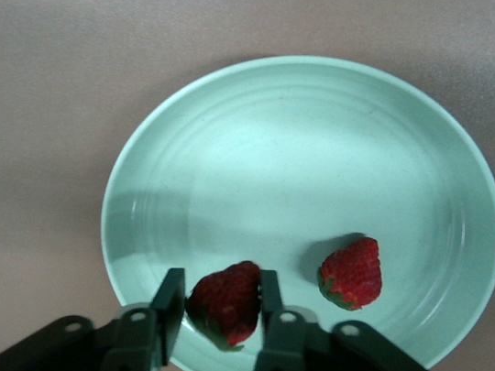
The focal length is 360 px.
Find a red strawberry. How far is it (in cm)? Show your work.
Pixel: (349, 275)
Edges: (322, 292), (379, 263)
Apparent size = √((379 − 322)² + (292 − 263)²) = 64 px
Actual size ≈ 3.2 cm
Distance = focal length × actual size ÷ apparent size = 360 × 3.2 ÷ 64 = 18.0 cm
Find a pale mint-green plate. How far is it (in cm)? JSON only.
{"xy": [276, 156], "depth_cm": 18.6}
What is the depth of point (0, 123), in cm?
20.0
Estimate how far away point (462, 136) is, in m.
0.151
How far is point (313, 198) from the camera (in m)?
0.191
